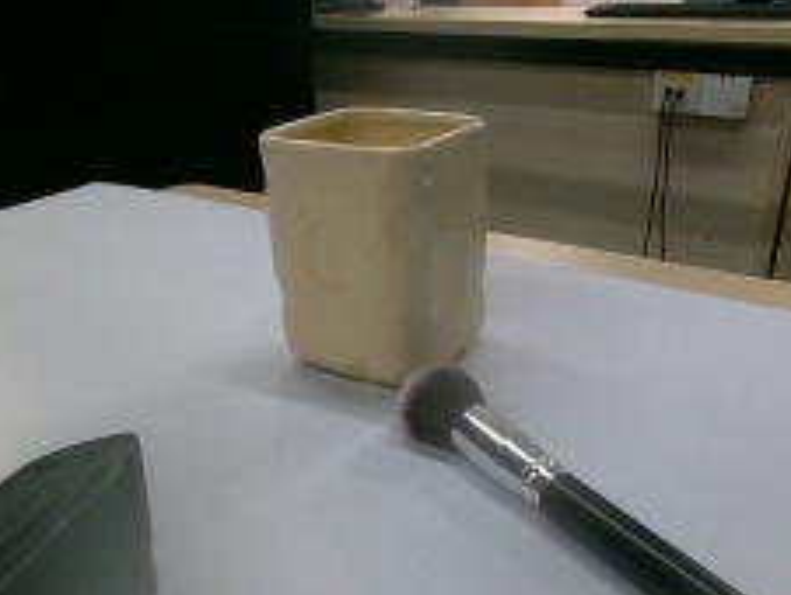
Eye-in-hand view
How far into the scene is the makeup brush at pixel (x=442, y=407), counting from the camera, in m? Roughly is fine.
0.30
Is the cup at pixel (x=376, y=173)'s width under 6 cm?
no
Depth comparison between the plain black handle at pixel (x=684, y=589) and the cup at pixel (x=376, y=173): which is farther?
cup
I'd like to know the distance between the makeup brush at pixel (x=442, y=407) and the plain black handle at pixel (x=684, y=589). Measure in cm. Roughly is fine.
12
